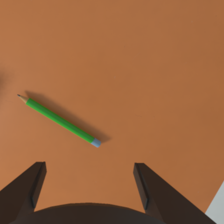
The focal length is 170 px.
Q: teleop check: sideways distance from claw to the pen at (60, 121)?
(A) 3.6 cm to the right (B) 3.6 cm to the left
A: (B) 3.6 cm to the left
Q: How much more forward travel do the fingers need to be level with the pen at (60, 121)?
(A) 5.7 cm (B) 3.6 cm (C) 9.0 cm
A: (C) 9.0 cm
